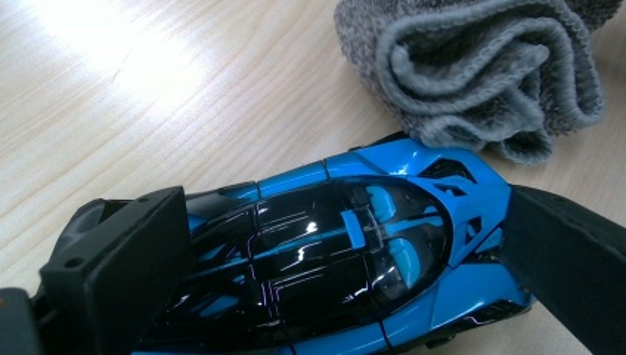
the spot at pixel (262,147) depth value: 15.0 centimetres
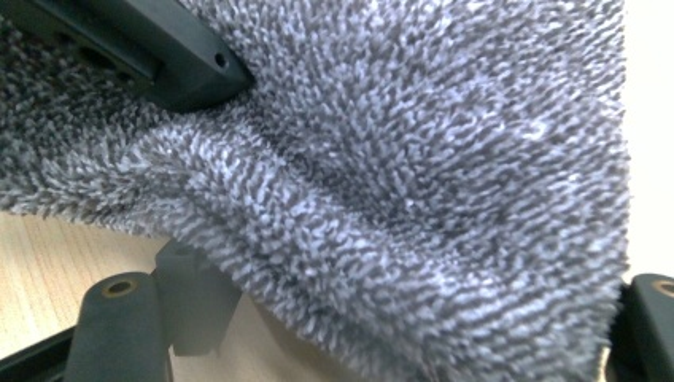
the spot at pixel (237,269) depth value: 7.7 centimetres
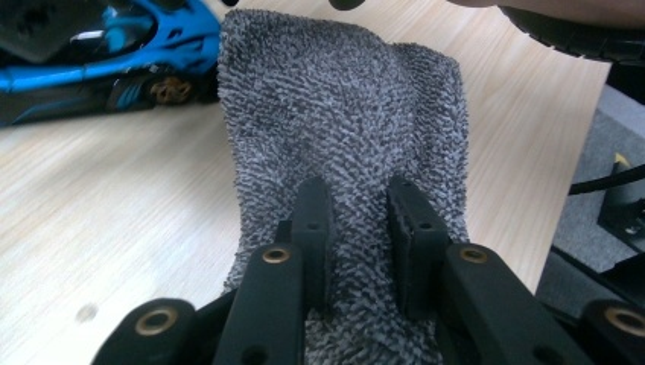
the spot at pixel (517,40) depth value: 24.9 centimetres
